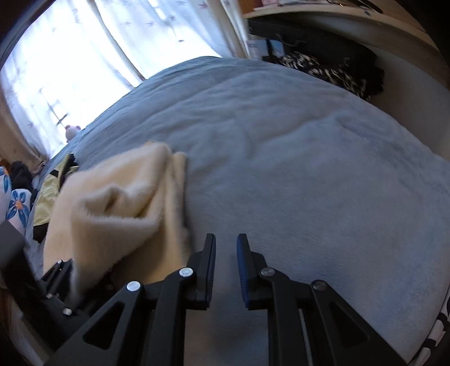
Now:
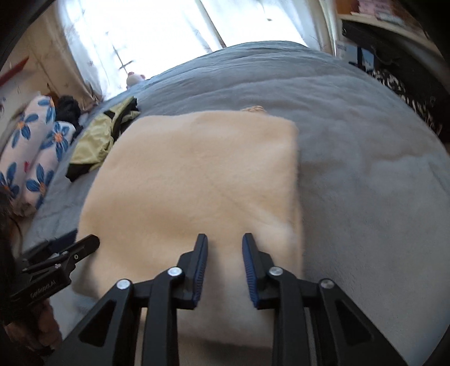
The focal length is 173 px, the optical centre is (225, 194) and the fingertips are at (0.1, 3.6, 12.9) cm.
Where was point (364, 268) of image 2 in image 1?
[256, 241]
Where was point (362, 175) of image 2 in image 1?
[246, 160]
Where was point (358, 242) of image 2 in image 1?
[244, 220]
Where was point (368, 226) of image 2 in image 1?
[254, 203]
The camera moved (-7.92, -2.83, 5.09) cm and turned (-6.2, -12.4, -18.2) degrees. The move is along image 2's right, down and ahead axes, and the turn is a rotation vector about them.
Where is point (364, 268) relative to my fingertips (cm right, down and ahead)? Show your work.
Same point in image 1: (256, 241)
Lens distortion: too large to triangulate
Depth ≈ 11.3 cm
Right of the camera ≈ 13.3 cm
Down from the camera ≈ 7.1 cm
Offset = (right, down, depth) - fingertips = (13.3, 7.1, 11.3) - (0.1, 3.6, 12.9) = (13.2, 3.5, -1.6) cm
Between the fingers? no
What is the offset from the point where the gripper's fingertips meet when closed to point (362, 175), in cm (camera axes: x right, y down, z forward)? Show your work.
Same point in image 1: (246, 160)
Lens distortion: too large to triangulate
Depth ≈ 16.8 cm
Right of the camera ≈ 17.4 cm
Down from the camera ≈ -2.3 cm
Offset = (right, down, depth) - fingertips = (17.4, -2.3, 16.8) - (0.1, 3.6, 12.9) = (17.3, -5.9, 3.9) cm
Between the fingers? no
